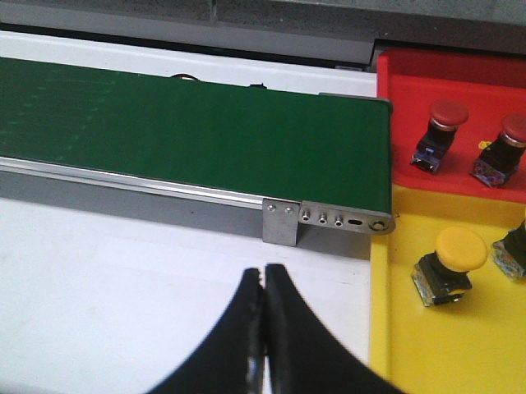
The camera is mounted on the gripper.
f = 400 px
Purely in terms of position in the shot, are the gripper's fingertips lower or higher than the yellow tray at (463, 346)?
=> Higher.
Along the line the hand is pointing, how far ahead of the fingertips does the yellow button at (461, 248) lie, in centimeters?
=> About 17.7 centimeters.
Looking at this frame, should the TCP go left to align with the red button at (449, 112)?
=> No.
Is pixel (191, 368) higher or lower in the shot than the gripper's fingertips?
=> Lower.
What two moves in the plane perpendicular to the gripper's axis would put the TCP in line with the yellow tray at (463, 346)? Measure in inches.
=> 6.4 inches to the right, 6.7 inches down.
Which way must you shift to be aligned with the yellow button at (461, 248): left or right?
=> Right.
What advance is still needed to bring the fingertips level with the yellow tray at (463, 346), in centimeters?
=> About 17.3 centimeters.
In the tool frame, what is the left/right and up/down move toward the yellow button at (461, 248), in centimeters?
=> 14.8 centimeters to the right, 8.1 centimeters down.
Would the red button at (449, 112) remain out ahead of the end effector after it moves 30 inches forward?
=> No.
